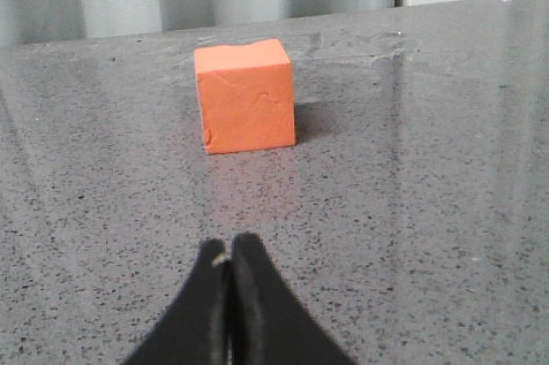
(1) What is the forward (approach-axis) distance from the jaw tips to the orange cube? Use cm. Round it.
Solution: About 24 cm.
